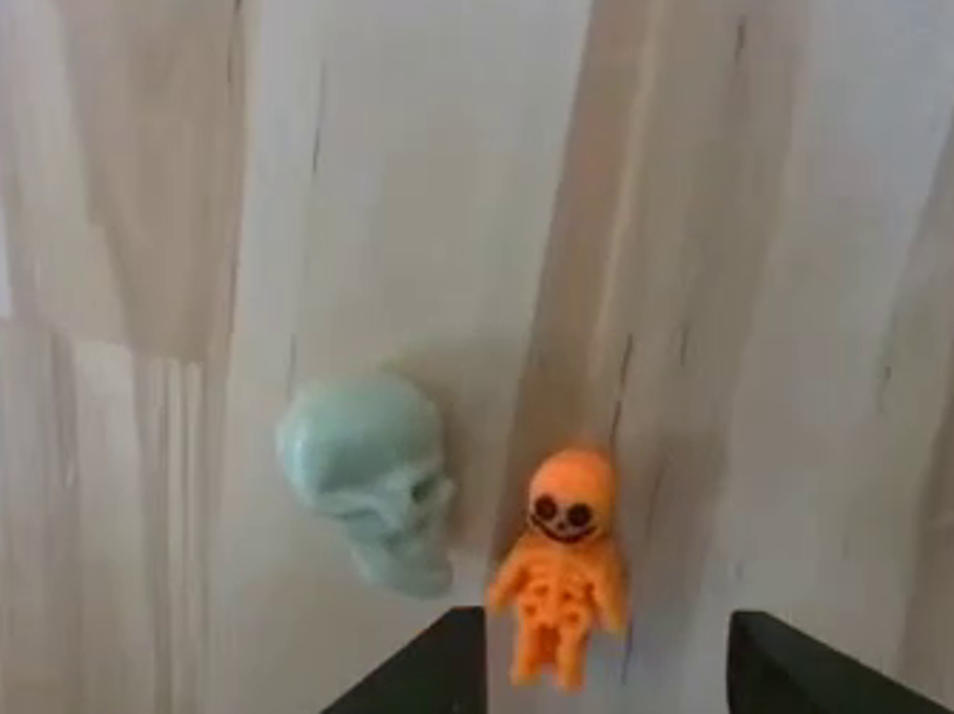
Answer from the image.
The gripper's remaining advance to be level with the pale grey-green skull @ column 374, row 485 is 2.3 centimeters.
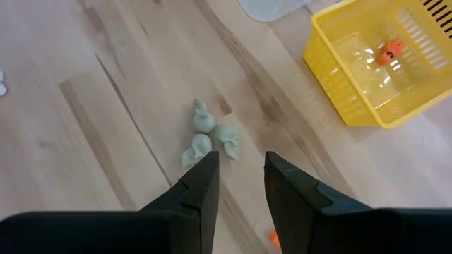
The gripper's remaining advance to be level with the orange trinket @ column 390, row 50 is 16.2 centimeters.
